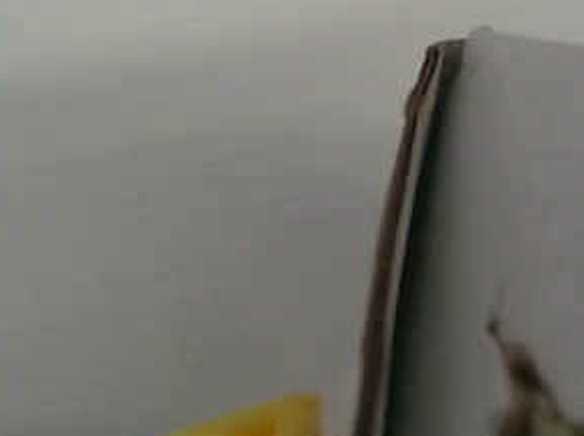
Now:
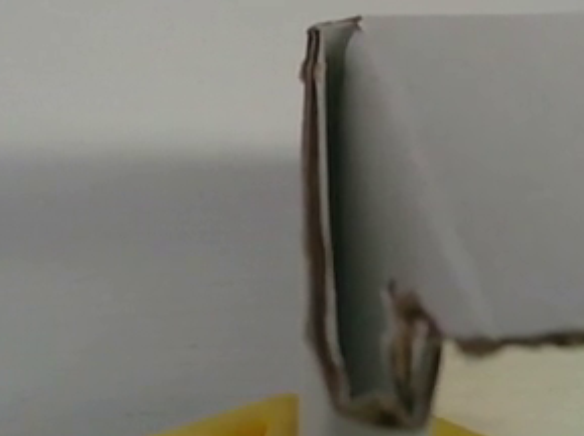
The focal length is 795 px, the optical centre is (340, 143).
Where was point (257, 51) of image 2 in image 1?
out of view
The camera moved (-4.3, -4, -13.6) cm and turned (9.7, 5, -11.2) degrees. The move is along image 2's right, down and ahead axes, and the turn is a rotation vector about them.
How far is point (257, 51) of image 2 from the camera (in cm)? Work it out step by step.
In image 1: out of view, so can't triangulate
Depth by eye ≈ 38.3 cm
